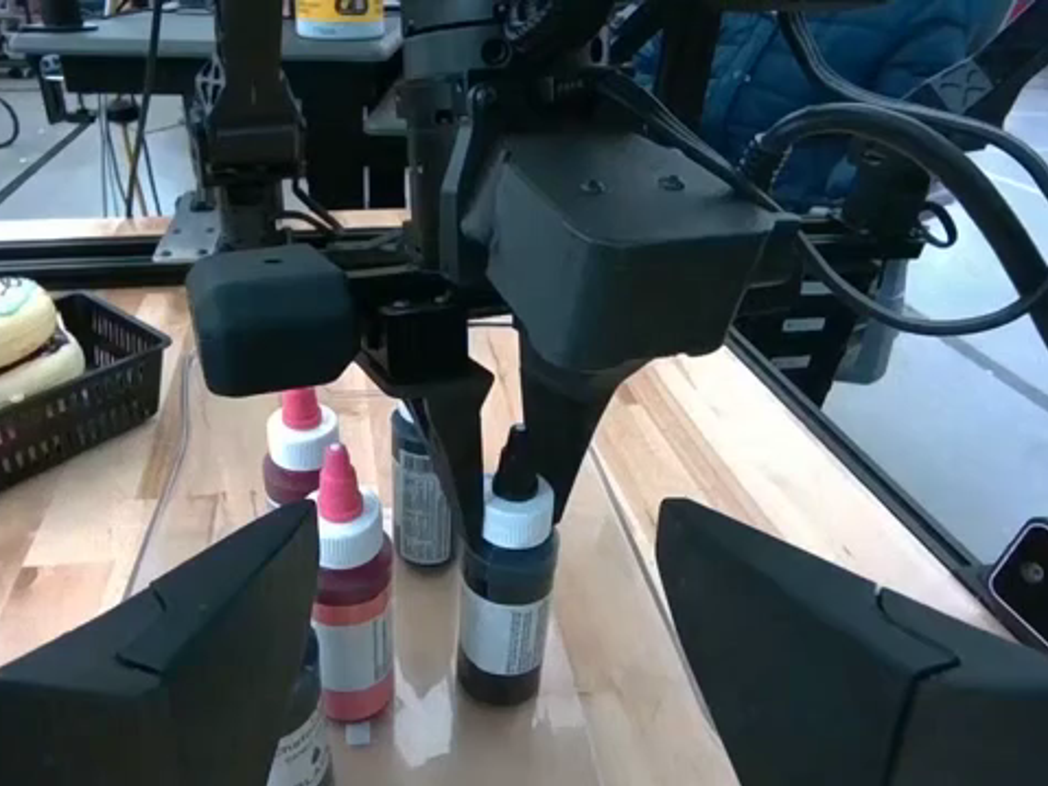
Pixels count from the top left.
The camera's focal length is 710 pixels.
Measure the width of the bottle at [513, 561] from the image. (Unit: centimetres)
Around 3.2 centimeters across.
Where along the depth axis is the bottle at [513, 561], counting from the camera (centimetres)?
23.9 centimeters or so.
